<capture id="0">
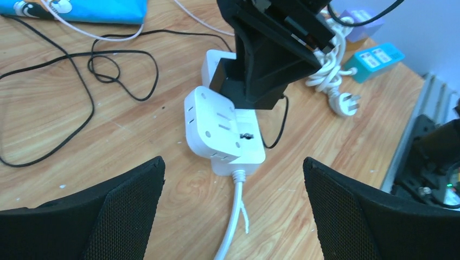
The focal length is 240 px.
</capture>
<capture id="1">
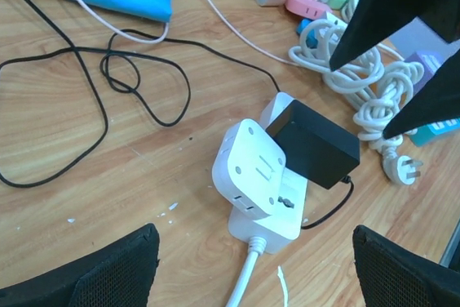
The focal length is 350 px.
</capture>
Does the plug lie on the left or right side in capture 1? right
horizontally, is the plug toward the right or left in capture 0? right
